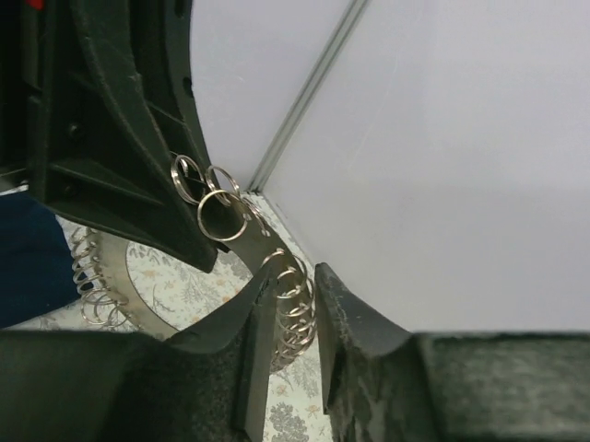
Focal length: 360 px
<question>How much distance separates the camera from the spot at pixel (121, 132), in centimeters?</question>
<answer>13.7</answer>
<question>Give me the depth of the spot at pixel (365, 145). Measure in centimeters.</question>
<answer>82.5</answer>
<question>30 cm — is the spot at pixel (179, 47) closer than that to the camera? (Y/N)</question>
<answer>Y</answer>
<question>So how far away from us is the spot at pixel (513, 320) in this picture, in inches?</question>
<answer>23.9</answer>
